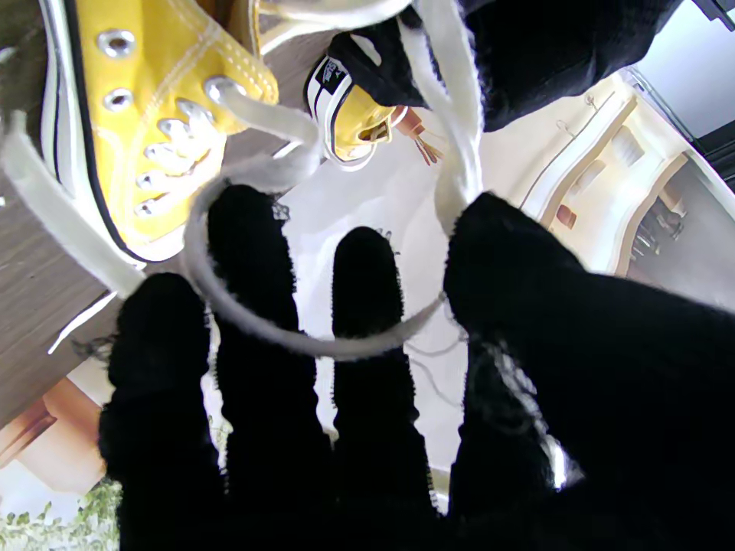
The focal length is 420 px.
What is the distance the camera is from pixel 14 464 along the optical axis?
378 mm

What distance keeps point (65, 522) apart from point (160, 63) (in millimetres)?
464

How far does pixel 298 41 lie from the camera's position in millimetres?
268

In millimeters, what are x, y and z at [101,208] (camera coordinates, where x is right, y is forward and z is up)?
(-109, 165, 27)

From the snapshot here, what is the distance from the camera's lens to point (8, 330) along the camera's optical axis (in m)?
0.251

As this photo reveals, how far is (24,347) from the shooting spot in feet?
0.946

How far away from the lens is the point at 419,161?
26.95 inches

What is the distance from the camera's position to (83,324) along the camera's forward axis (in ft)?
1.163

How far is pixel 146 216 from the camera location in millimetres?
183

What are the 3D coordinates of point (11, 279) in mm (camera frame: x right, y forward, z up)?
(-195, 217, -2)

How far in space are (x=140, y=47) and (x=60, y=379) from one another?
1.348ft

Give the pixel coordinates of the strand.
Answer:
[308,340]

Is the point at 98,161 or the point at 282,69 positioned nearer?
the point at 98,161

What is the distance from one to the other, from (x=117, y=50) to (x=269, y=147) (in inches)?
9.86

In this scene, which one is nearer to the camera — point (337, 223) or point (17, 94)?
point (17, 94)

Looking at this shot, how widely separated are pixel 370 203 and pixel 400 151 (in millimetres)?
113

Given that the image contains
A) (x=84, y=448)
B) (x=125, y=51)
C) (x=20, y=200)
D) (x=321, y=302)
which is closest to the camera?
(x=125, y=51)

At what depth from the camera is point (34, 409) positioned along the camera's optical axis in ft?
1.285
